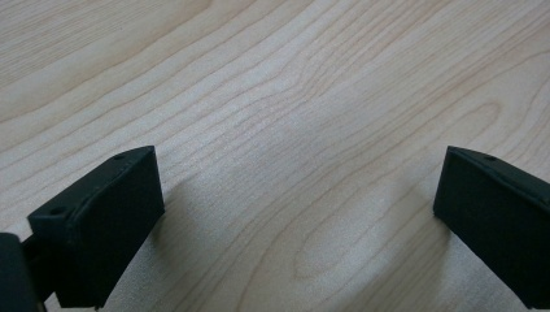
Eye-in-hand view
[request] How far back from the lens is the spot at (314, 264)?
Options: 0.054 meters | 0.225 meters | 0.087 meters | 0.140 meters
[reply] 0.087 meters
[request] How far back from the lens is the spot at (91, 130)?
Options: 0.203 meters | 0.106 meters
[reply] 0.106 meters
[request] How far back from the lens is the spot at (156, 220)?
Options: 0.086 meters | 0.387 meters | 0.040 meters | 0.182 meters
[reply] 0.086 meters
